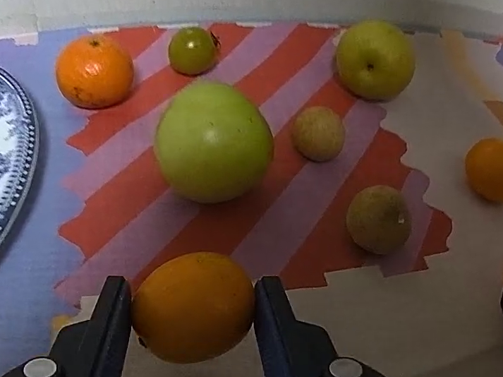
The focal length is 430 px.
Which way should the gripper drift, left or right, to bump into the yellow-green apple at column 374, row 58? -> right
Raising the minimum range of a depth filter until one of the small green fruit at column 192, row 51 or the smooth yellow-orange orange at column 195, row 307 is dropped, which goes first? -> the smooth yellow-orange orange
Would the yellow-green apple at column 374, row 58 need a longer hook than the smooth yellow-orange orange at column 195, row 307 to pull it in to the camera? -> yes
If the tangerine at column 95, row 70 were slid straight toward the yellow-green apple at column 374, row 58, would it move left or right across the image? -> right
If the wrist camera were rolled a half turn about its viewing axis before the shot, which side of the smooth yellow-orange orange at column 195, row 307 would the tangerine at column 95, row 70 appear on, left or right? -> right
